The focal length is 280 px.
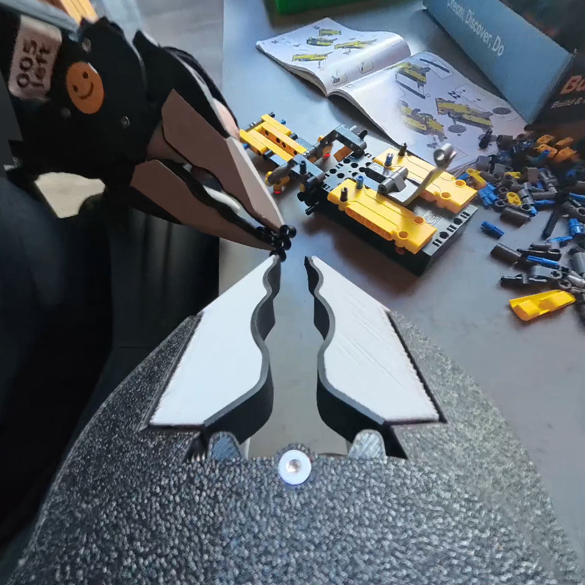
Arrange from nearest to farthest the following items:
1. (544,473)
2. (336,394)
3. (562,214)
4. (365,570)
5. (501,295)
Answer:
(365,570) < (336,394) < (544,473) < (501,295) < (562,214)

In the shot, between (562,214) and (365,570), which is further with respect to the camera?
(562,214)

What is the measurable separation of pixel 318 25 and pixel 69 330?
0.519 meters

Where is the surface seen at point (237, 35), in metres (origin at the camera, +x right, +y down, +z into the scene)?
(-0.086, -0.405, 0.435)

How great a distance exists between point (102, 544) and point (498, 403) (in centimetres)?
17.8

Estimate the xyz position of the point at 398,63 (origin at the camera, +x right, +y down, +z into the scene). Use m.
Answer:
(0.121, -0.262, 0.313)

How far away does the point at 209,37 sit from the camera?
7.454ft

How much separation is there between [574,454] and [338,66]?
0.398 meters

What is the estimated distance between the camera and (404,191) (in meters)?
0.188

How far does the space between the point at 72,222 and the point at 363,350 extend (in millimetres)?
342

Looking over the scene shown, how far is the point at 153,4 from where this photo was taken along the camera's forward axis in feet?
9.278

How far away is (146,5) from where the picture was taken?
283.0 centimetres

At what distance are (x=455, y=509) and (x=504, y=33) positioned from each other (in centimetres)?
40.6

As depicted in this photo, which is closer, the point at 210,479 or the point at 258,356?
the point at 210,479

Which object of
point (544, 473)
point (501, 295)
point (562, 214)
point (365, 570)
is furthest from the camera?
point (562, 214)

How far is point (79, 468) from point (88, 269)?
0.270 m

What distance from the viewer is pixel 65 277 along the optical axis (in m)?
0.245

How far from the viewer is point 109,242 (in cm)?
31.2

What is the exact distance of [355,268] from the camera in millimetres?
204

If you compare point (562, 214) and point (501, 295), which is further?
point (562, 214)

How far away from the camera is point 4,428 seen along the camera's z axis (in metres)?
0.189

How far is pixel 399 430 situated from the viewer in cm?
6.2

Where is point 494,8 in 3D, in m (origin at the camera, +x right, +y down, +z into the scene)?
(0.203, -0.285, 0.272)
